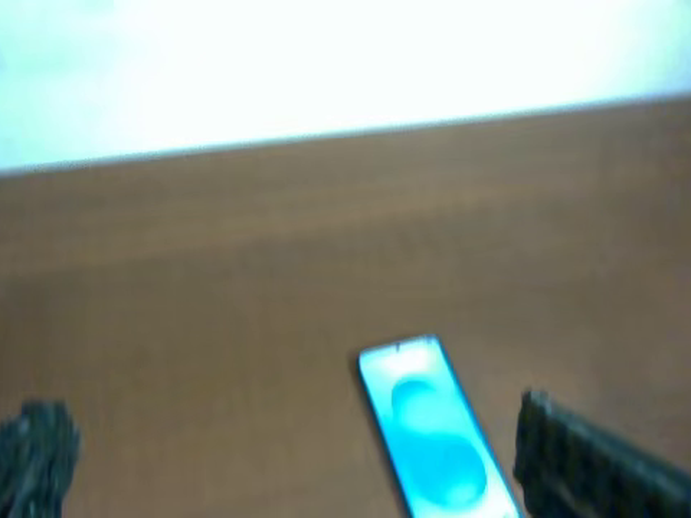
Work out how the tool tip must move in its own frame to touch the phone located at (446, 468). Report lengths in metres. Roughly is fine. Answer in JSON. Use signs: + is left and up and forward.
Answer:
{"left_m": -0.11, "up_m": -0.21, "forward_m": 0.17}
